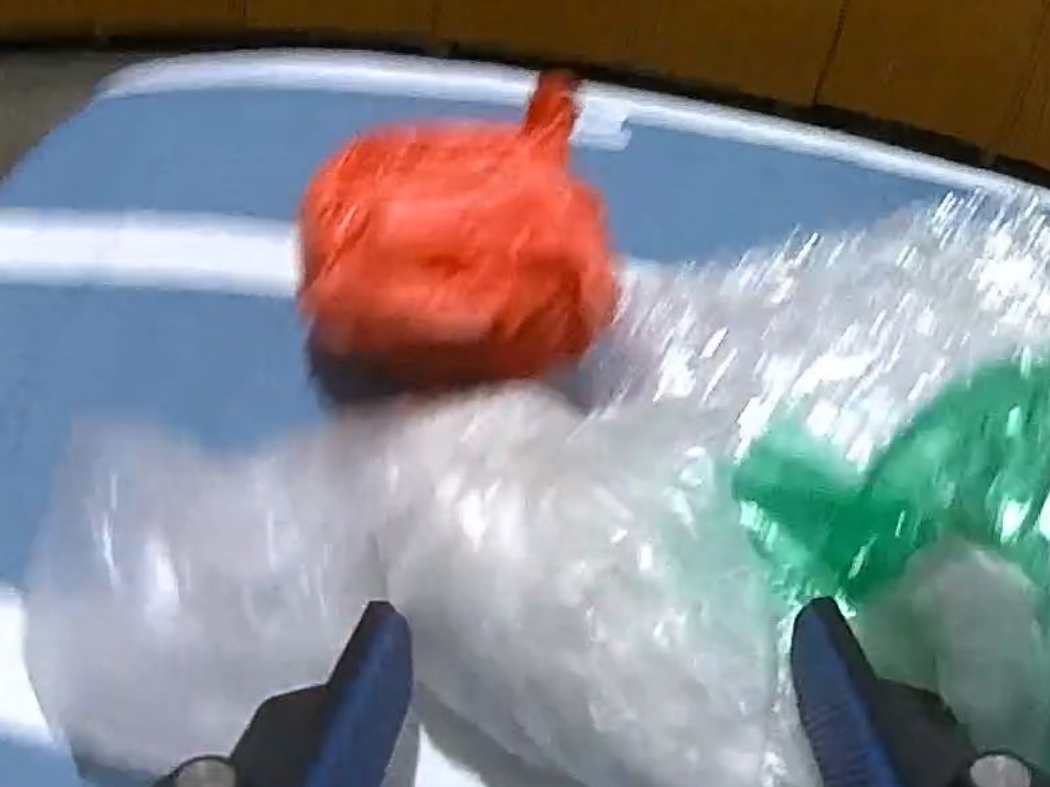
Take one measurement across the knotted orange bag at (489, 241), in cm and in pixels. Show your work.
True size ≈ 6.9 cm
Edge pixels: (298, 293), (604, 211)
Size in pixels = √((604 − 298)² + (293 − 211)²) = 317 px
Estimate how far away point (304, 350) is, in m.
0.19
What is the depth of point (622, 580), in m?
0.11
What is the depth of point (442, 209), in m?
0.16
